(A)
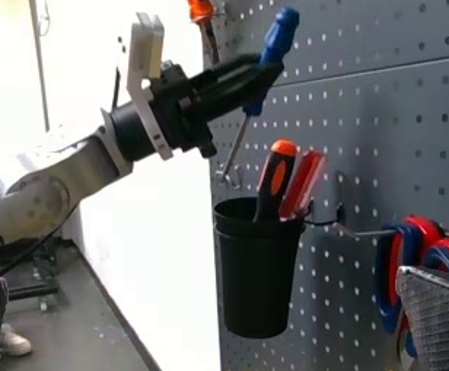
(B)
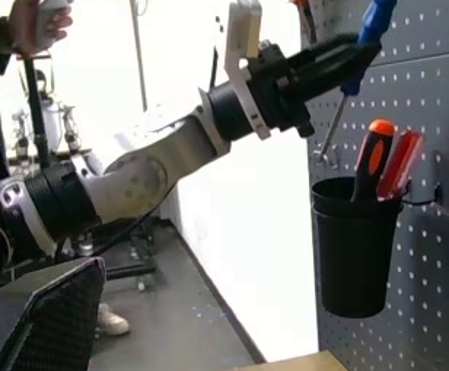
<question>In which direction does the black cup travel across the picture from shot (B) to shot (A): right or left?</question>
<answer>left</answer>
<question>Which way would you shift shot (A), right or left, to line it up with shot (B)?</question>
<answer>right</answer>
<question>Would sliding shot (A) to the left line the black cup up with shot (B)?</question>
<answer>no</answer>
